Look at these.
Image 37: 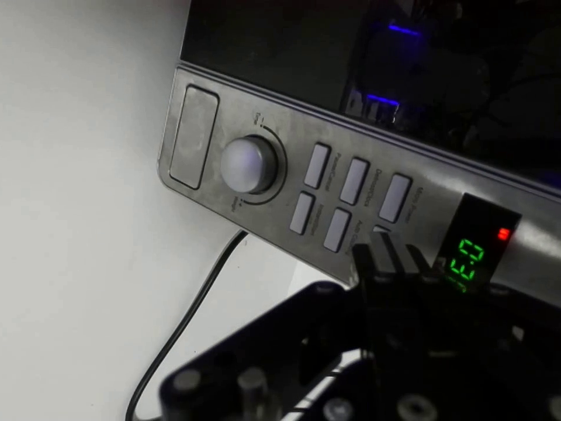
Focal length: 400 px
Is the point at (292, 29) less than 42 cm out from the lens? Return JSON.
{"result": true}
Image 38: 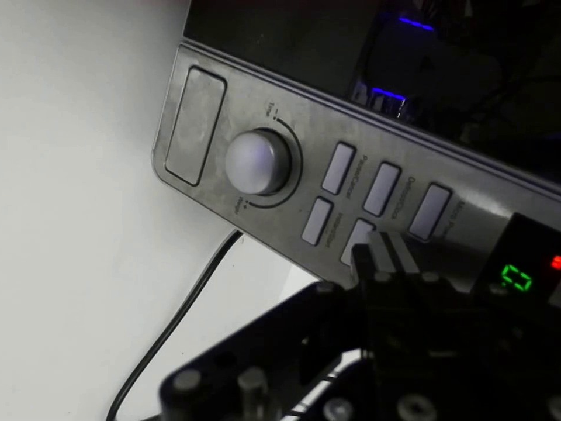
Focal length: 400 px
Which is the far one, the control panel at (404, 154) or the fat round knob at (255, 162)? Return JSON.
{"result": "fat round knob"}
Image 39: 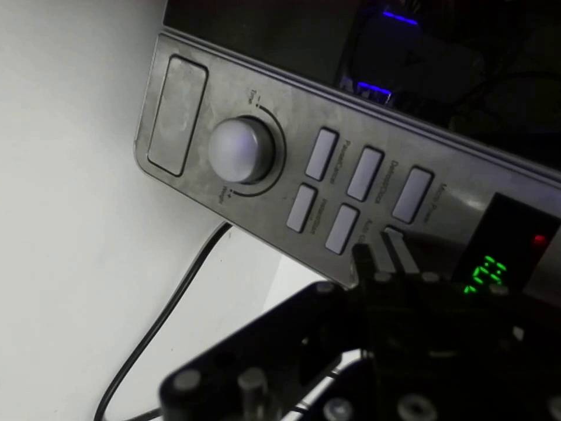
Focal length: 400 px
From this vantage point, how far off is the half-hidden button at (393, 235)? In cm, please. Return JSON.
{"result_cm": 16.0}
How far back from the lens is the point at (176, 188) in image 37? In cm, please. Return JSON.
{"result_cm": 25.9}
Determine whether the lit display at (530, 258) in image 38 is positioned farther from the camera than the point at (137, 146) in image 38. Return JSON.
{"result": false}
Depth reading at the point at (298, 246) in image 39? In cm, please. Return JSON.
{"result_cm": 18.8}
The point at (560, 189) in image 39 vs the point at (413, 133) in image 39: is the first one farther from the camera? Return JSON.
{"result": false}
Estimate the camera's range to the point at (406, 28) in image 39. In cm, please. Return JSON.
{"result_cm": 15.2}
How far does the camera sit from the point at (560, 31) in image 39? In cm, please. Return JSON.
{"result_cm": 12.8}
